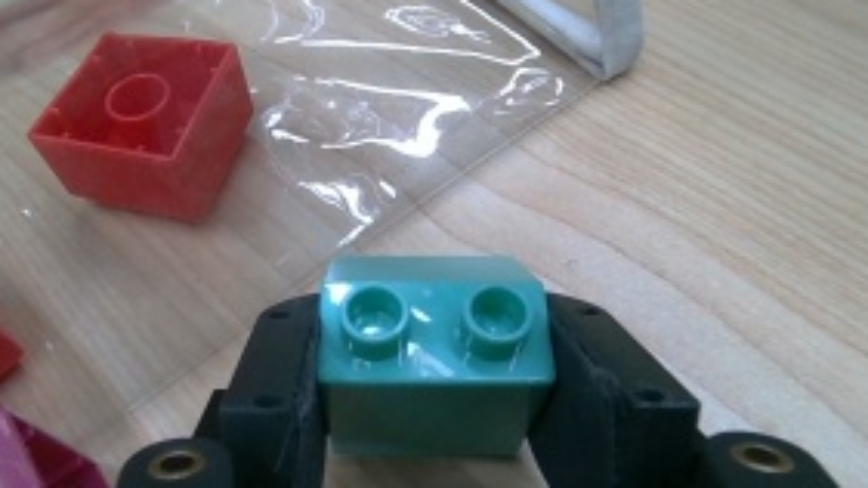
1. depth of the block near 140,128
(a) 9.4 inches
(b) 5.1 inches
b
2. Let's figure out how wide the block near 140,128 is.
(a) 2.3 inches
(b) 1.5 inches
(c) 0.9 inches
b
